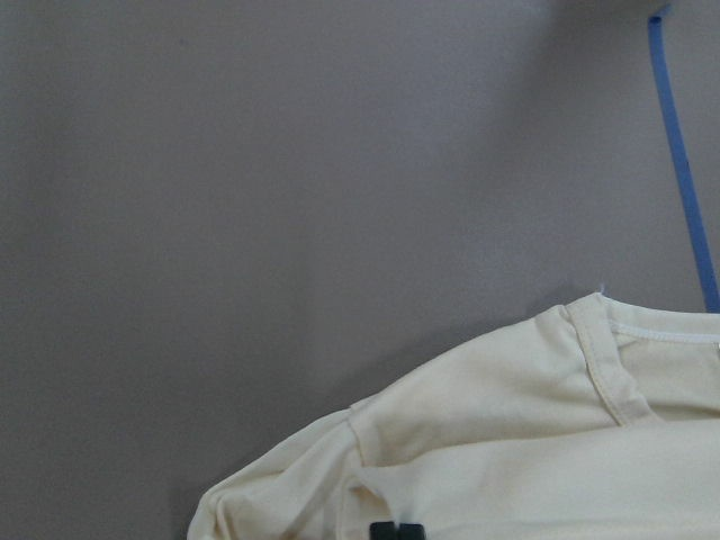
* **measured distance the surface at [11, 386] to the surface at [569, 109]:** 30.2 cm.
* **nearest pick (the surface at [266, 63], the surface at [513, 509]):** The surface at [513, 509].
* **the surface at [569, 109] distance from viewpoint:** 29.4 cm.
* **the surface at [497, 224] camera depth:** 26.3 cm.
* **the surface at [11, 386] camera depth:** 20.3 cm.
